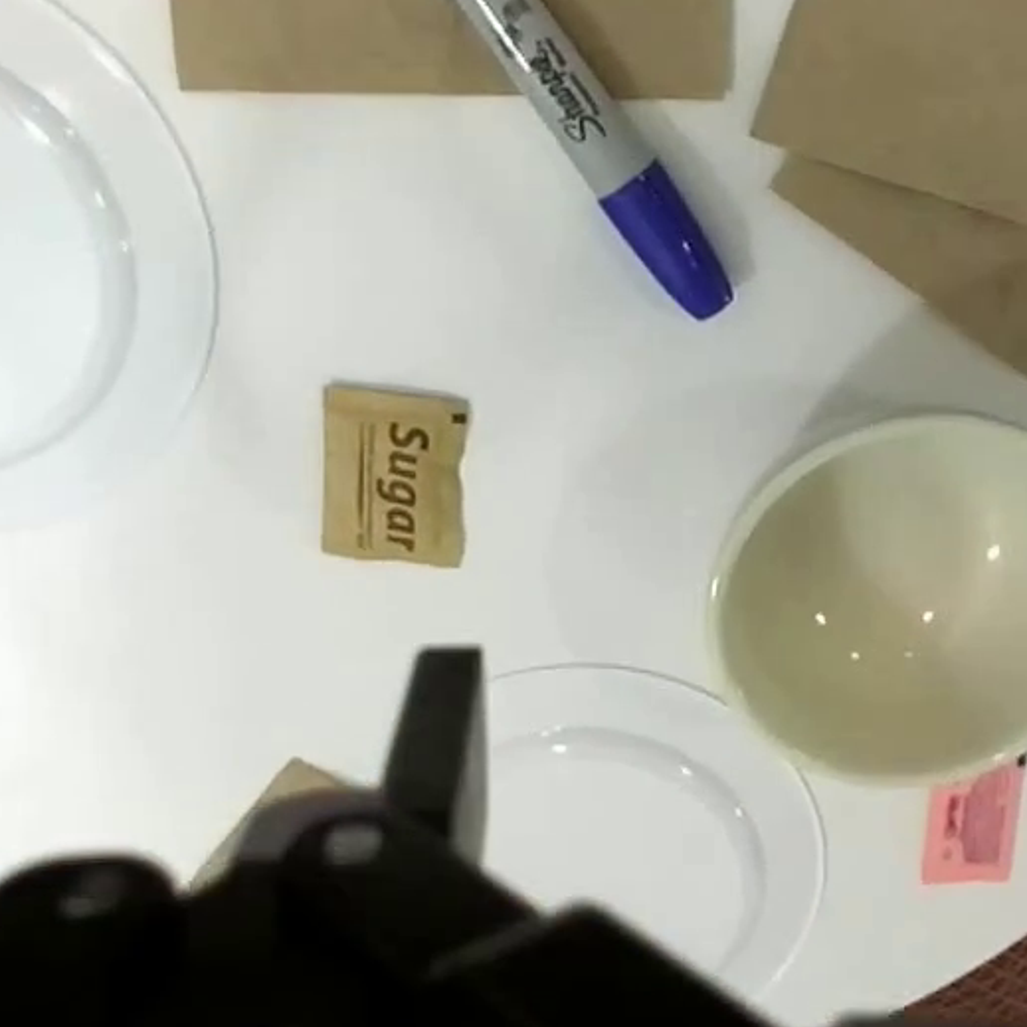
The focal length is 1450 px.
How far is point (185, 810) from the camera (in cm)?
55.3
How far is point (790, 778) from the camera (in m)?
0.562
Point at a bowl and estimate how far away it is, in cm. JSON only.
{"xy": [921, 602], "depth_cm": 51.5}
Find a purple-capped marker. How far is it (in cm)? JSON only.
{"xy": [588, 121], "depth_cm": 43.3}
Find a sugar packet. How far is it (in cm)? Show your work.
Position in the image: (396, 475)
Endpoints: (322, 472), (459, 477)
Size in pixels = sqrt((459 - 322)^2 + (477 - 472)^2) = 137 px
Real size ≈ 4.6 cm
Depth = focal length * real size / size in pixels = 1450 * 4.6 / 137 = 48.7 cm
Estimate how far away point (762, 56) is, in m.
0.440
